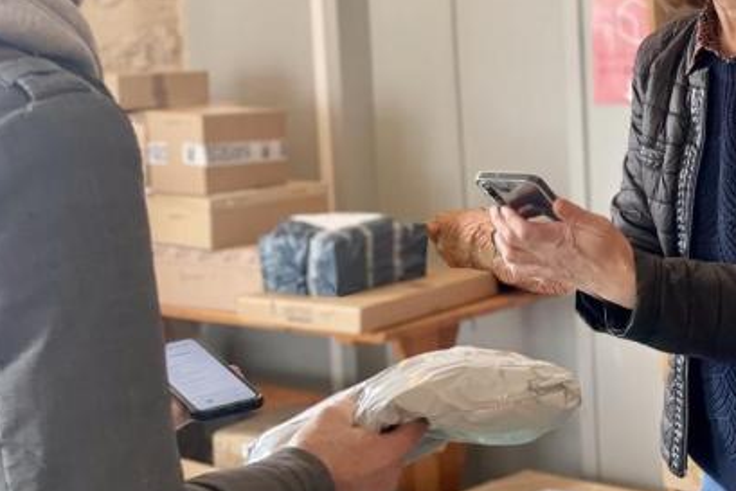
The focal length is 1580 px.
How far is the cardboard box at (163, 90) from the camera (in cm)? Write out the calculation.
Opposite edges: (107, 86), (209, 78)
True size ≈ 30.1 cm
Size in pixels = √((209 - 107)² + (86 - 78)²) = 102 px
Distance = focal length · true size / size in pixels = 1580 · 30.1 / 102 = 466.3 cm
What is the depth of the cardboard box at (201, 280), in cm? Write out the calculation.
Opposite edges: (156, 277), (262, 279)
True size ≈ 29.5 cm
Size in pixels = √((262 - 156)² + (279 - 277)²) = 106 px
Distance = focal length · true size / size in pixels = 1580 · 29.5 / 106 = 439.7 cm
